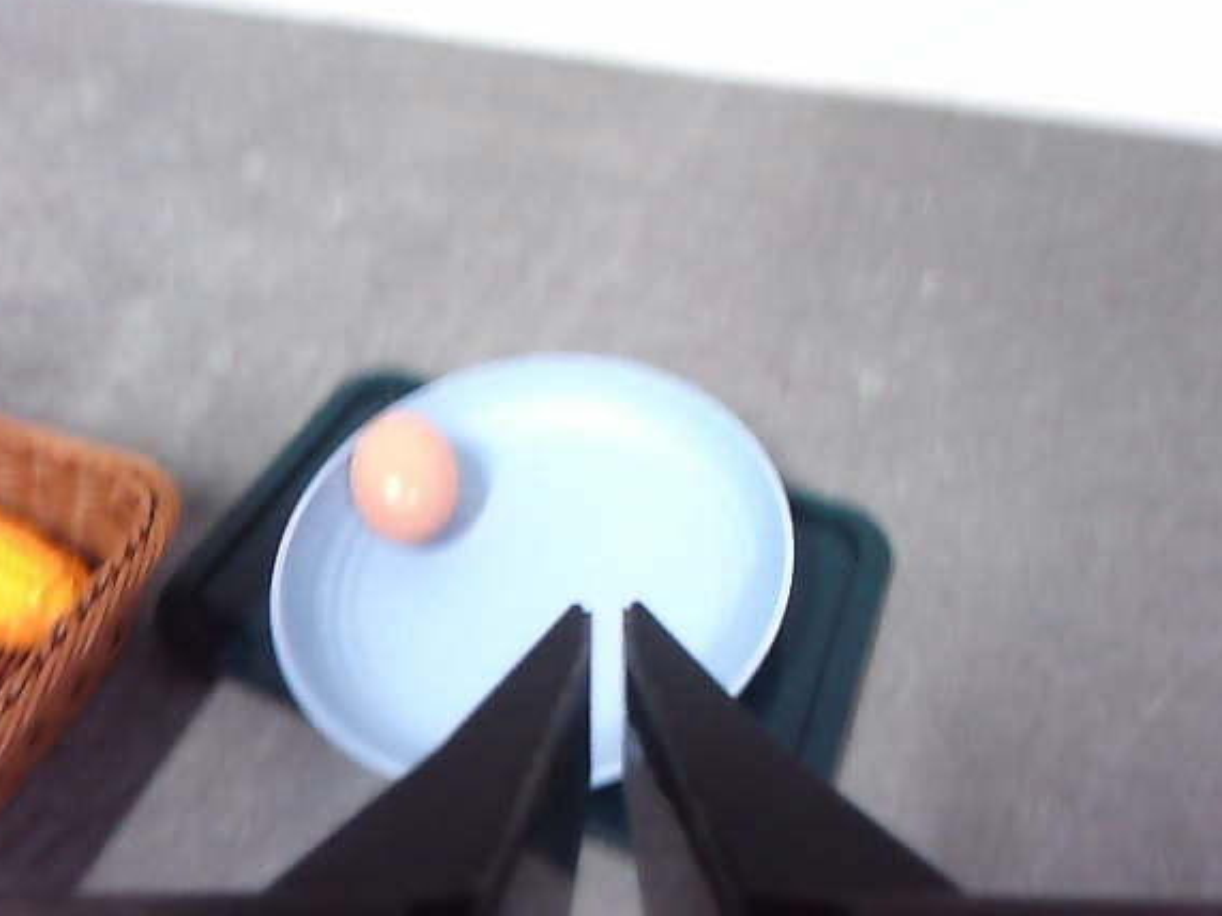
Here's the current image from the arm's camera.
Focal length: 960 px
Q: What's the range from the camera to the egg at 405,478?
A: Roughly 387mm from the viewpoint.
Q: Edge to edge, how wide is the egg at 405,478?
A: That'd be about 43mm.
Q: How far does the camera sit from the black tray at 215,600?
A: 396mm or so.
